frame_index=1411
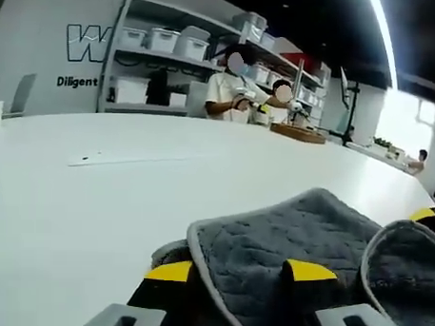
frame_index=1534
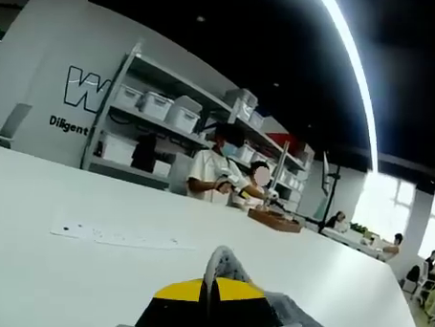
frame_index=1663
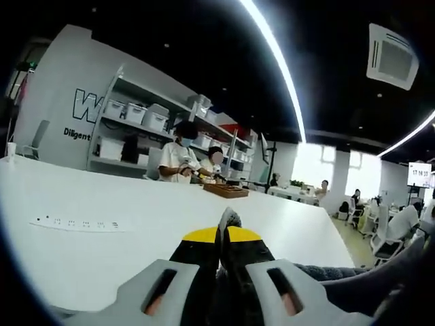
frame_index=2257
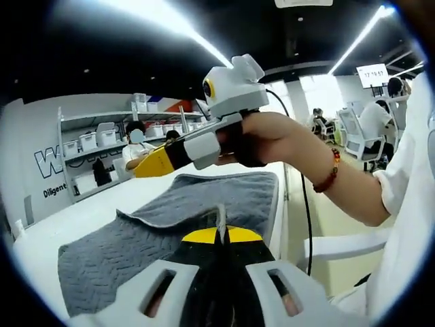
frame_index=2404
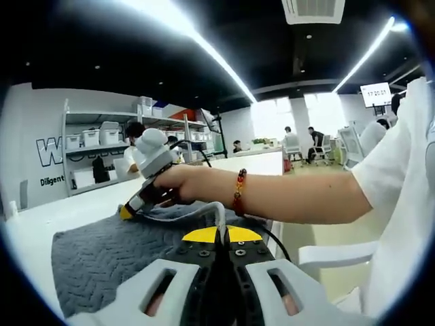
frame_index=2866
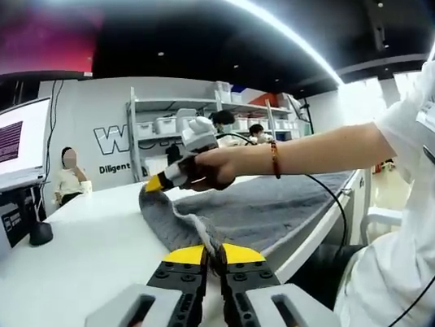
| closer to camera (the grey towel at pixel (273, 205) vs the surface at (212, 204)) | the grey towel at pixel (273, 205) |
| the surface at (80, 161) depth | 80.6 in |
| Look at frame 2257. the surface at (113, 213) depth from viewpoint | 13.2 in |
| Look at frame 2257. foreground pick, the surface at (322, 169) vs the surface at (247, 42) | the surface at (322, 169) |
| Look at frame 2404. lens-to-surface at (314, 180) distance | 6.4 in |
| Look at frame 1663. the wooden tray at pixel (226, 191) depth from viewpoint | 39.7 in |
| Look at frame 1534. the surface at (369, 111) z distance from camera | 88.1 in |
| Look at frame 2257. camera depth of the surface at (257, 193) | 11.1 in |
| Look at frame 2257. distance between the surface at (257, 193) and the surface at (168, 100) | 181.5 in |
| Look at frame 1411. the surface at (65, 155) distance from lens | 10.7 in |
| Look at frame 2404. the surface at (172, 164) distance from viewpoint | 9.7 in |
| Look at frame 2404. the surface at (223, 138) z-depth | 86.5 in |
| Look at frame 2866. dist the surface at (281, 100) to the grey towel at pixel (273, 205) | 213.0 in |
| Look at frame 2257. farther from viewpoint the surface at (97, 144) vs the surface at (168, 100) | the surface at (168, 100) |
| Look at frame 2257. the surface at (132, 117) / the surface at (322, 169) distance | 125.0 in |
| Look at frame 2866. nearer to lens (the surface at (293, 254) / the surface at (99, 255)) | the surface at (293, 254) |
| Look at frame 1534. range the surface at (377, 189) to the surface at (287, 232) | 202.2 in |
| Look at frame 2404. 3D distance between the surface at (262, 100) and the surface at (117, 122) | 207.9 in |
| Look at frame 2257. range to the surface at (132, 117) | 97.3 in |
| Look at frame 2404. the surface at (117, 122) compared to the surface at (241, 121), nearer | the surface at (117, 122) |
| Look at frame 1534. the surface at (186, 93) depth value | 97.5 in |
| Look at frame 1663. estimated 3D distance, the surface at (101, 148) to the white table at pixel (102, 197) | 64.3 in |
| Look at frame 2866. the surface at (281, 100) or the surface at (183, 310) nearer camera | the surface at (183, 310) |
